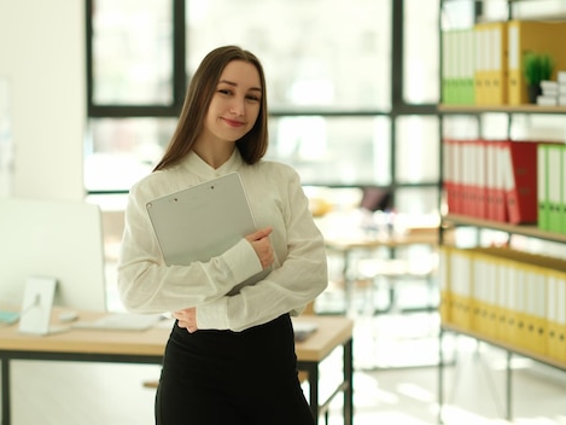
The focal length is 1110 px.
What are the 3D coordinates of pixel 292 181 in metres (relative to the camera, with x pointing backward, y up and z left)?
(-2.79, 0.08, -0.02)

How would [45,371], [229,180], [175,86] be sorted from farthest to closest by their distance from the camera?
[175,86] → [45,371] → [229,180]

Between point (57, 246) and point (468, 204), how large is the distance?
220 cm

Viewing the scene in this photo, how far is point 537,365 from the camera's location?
21.4ft

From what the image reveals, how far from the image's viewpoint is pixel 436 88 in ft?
28.0

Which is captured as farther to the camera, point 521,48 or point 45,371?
point 45,371

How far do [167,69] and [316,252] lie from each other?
5.47 metres

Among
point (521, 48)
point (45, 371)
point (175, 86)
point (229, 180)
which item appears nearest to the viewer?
point (229, 180)

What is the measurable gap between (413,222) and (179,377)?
191 inches

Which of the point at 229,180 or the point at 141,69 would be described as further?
the point at 141,69

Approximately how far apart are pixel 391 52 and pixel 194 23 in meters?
1.51

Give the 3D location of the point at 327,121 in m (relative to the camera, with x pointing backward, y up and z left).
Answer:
(-8.39, 0.69, -0.34)

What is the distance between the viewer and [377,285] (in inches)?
323

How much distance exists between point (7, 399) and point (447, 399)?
2396 millimetres

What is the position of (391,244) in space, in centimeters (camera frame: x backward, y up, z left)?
(-673, -19, -66)

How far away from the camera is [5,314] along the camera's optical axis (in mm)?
4045

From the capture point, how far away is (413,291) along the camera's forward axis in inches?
334

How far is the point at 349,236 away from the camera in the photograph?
6917 millimetres

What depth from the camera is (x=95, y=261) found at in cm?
370

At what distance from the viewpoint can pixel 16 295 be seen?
12.7ft

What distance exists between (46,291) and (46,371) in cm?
291

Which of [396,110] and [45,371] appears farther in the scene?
[396,110]

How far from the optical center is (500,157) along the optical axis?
4.89 metres
